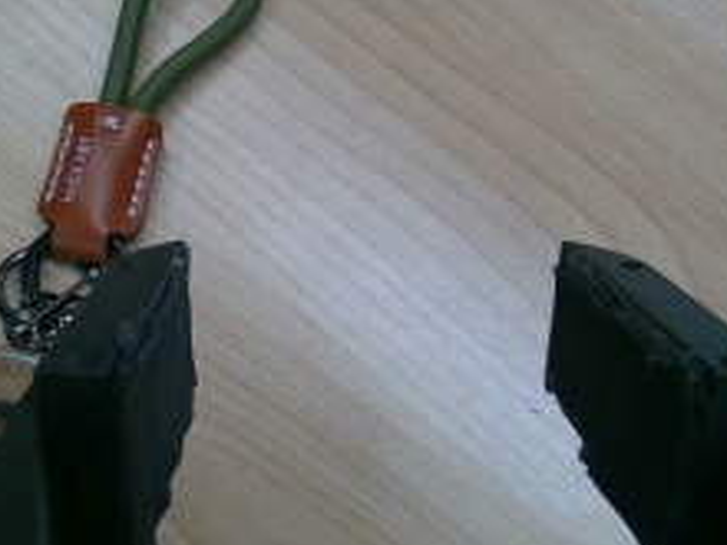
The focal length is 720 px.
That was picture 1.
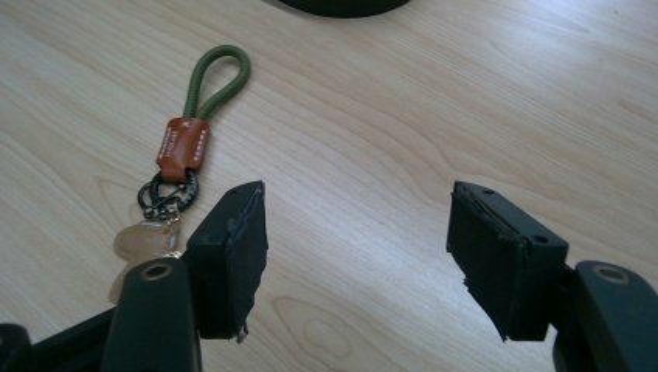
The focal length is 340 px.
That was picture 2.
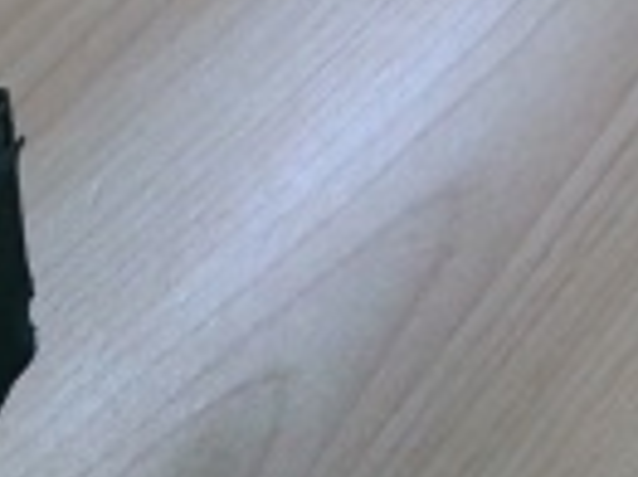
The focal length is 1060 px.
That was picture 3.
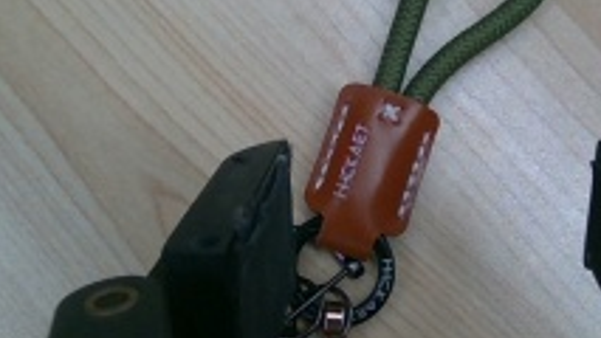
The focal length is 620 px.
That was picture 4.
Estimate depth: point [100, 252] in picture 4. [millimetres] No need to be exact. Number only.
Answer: 160
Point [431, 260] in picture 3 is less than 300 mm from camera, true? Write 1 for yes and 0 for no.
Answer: 1
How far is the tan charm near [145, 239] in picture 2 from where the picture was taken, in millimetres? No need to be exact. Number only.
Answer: 184
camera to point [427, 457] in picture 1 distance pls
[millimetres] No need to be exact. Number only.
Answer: 180
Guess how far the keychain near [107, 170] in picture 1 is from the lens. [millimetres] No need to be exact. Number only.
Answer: 173
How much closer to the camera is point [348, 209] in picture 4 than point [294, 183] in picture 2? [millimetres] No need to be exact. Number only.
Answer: 57
